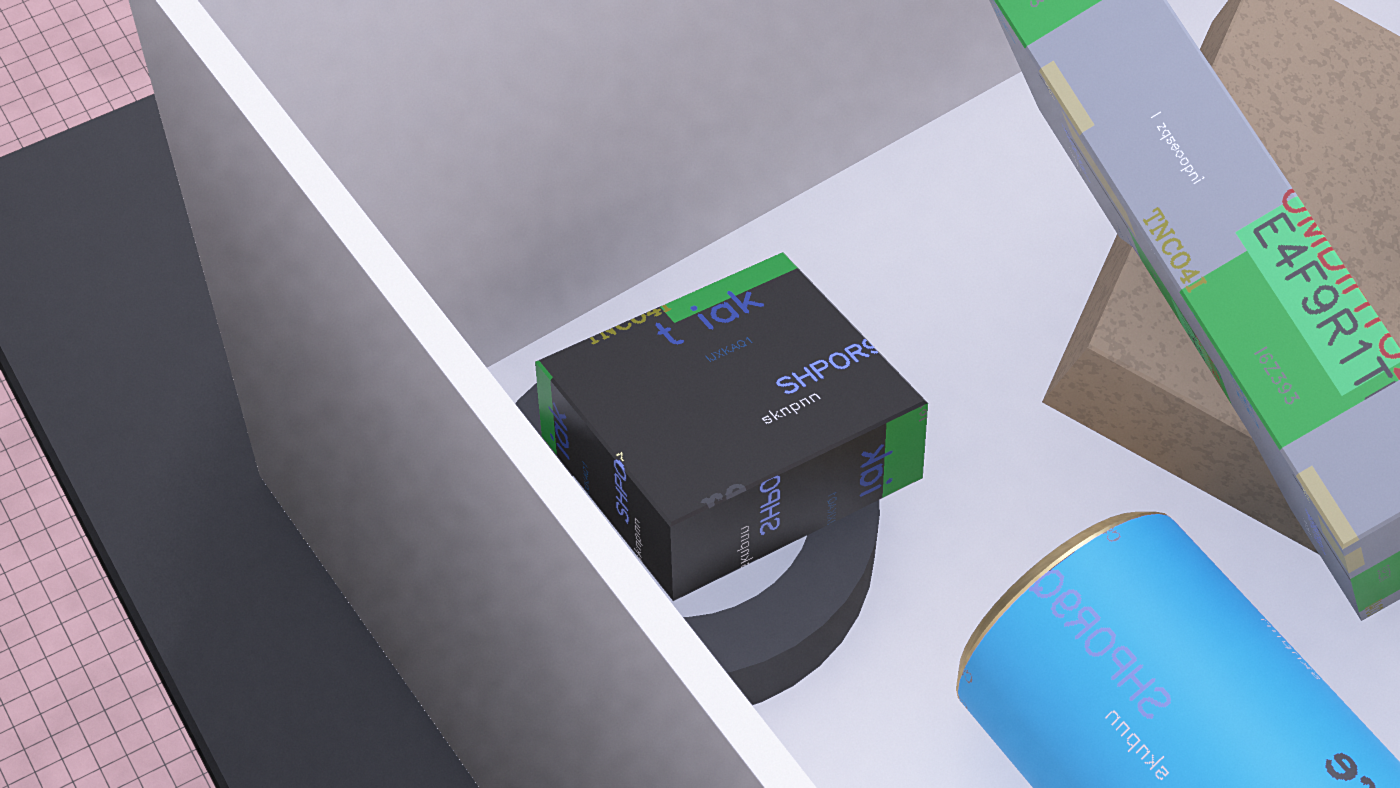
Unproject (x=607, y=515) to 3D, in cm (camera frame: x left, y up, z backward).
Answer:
(2.5, -3.3, -67.3)

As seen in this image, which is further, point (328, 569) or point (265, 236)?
point (328, 569)

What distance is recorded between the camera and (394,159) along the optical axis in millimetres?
646

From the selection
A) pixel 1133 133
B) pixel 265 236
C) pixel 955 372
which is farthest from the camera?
pixel 955 372

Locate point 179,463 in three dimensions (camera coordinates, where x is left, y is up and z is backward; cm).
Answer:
(15.4, -2.1, -73.3)

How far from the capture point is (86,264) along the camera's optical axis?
2.540ft

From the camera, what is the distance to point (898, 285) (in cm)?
76.3

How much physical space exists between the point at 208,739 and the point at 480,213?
16.3 centimetres

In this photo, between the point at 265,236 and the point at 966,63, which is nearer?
the point at 265,236

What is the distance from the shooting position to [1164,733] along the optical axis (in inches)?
23.65

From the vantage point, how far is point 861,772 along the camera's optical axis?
671 mm

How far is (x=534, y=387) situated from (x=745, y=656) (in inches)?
4.16

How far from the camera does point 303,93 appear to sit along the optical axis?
0.606m

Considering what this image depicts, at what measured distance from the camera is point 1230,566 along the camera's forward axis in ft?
2.320

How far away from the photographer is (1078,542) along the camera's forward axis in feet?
2.056

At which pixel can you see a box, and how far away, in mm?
(730, 423), 656 mm

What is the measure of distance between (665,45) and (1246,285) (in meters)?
0.184

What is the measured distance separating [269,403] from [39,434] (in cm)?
11.9
